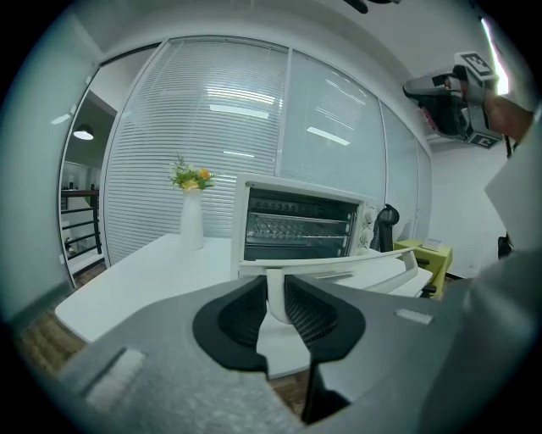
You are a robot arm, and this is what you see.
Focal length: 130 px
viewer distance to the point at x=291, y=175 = 28.7 inches
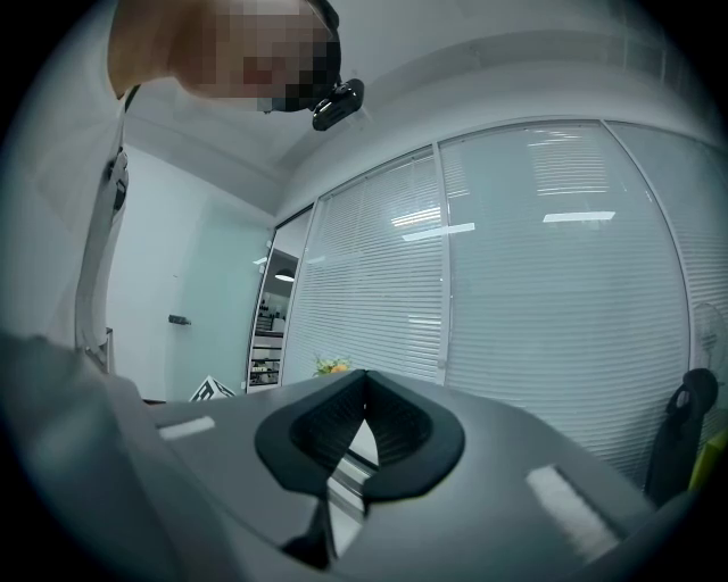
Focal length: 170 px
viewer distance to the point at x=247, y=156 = 66.5 inches
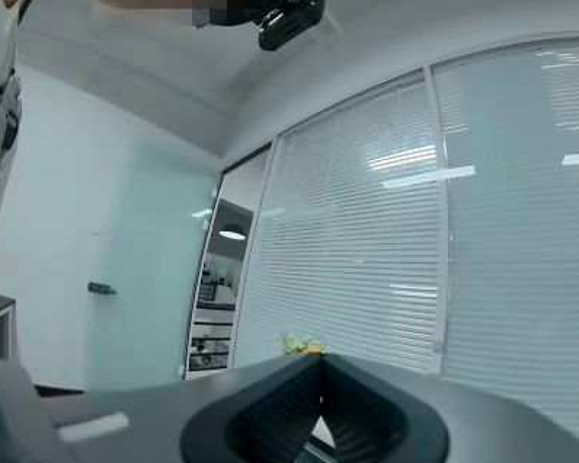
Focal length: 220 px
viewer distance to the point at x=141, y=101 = 71.5 inches
